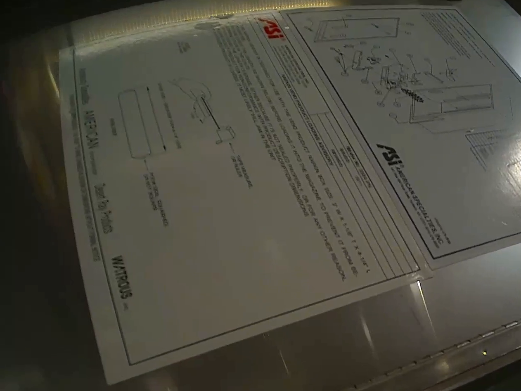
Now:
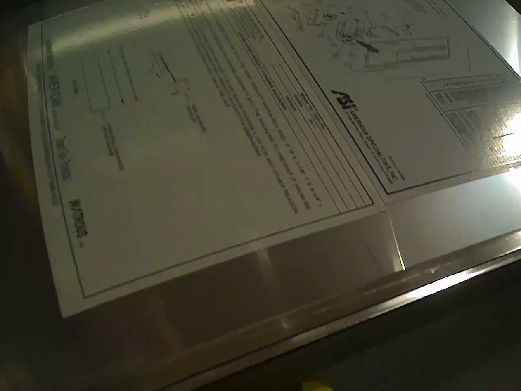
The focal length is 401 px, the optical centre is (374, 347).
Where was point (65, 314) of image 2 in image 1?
[110, 381]
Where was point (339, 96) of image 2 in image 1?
[385, 150]
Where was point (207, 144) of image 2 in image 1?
[254, 201]
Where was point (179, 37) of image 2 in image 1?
[221, 77]
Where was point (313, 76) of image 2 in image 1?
[358, 128]
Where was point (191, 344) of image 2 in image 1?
out of view
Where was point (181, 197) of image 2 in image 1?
[229, 259]
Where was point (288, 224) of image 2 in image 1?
[336, 290]
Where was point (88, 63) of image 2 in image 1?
[126, 101]
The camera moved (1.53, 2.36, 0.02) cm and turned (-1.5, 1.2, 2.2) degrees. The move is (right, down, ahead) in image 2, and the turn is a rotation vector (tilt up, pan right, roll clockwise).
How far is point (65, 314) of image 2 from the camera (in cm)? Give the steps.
In image 1: (110, 381)
Lens distortion: too large to triangulate
Depth by eye ≈ 13.0 cm
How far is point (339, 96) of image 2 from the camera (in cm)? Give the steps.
In image 1: (385, 150)
Lens distortion: too large to triangulate
Depth by eye ≈ 19.4 cm
